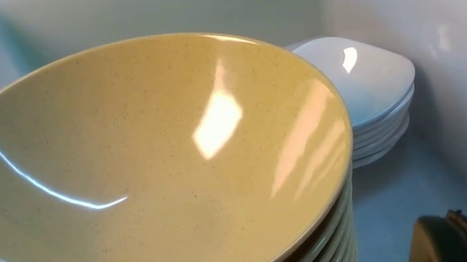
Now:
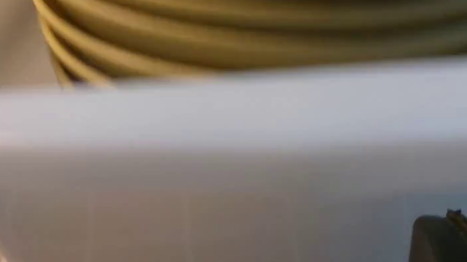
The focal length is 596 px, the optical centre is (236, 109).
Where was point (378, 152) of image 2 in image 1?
out of view
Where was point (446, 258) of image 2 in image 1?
on the gripper
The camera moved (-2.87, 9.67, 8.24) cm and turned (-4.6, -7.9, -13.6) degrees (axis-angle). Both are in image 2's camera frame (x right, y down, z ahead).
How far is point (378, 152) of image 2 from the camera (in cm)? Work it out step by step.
Match in image 1: out of view, so can't triangulate
Depth ≈ 13.6 cm
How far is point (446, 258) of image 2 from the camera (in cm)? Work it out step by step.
Match in image 1: it moves with the camera, so can't triangulate
Depth ≈ 9.9 cm
